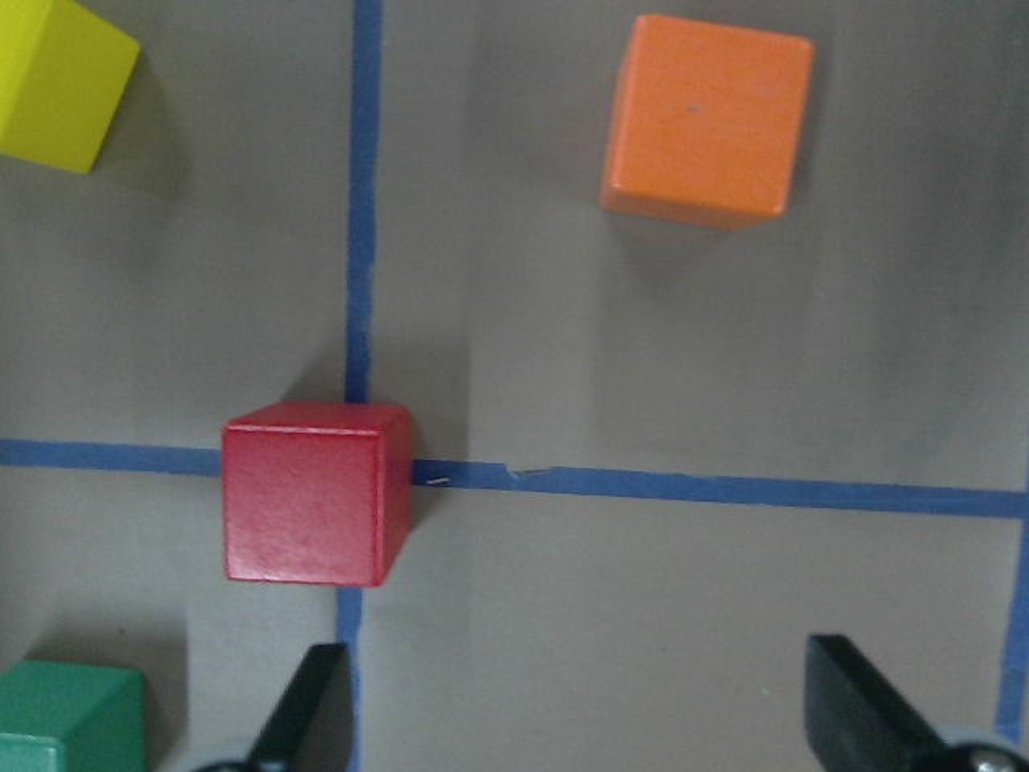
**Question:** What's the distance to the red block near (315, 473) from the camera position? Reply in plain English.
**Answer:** 22.3cm.

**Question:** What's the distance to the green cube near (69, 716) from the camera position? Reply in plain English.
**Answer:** 25.0cm.

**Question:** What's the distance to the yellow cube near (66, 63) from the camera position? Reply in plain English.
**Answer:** 22.4cm.

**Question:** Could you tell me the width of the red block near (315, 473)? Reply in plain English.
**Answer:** Around 5.9cm across.

